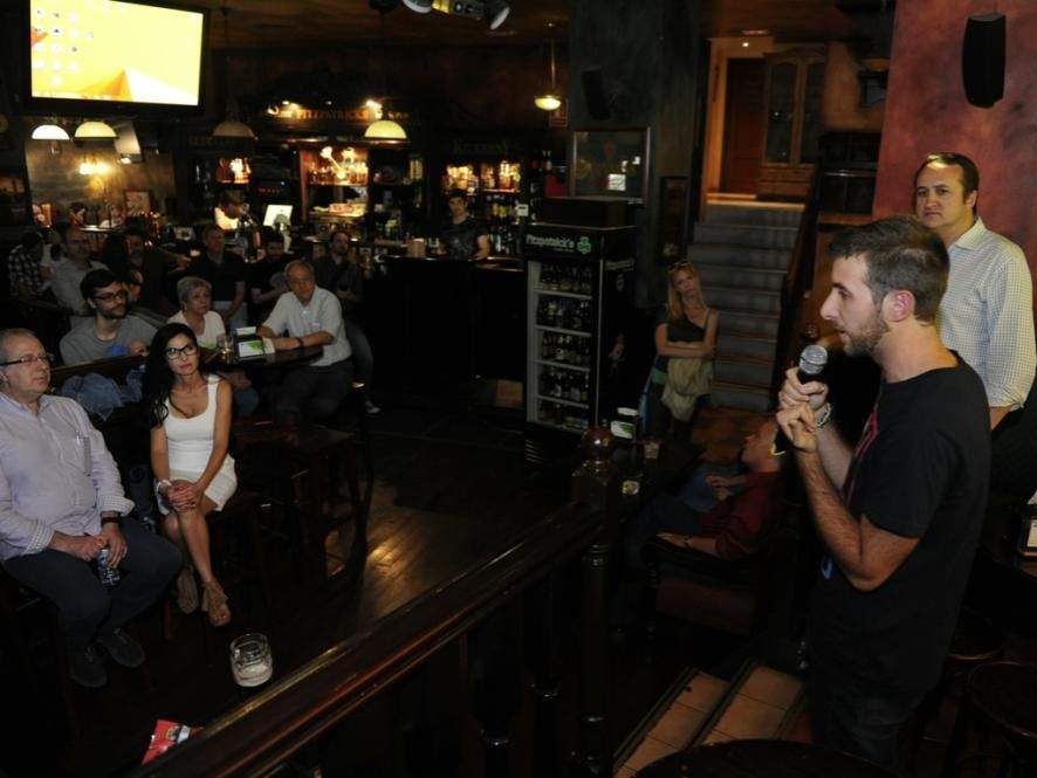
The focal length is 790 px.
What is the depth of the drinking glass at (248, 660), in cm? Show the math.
Endpoints: (251, 632), (251, 688)
Physical size ≈ 16.1 cm
Apparent size = 688 − 632 = 56 px
Depth = focal length × physical size ÷ apparent size = 790 × 16.1 ÷ 56 = 227.1 cm
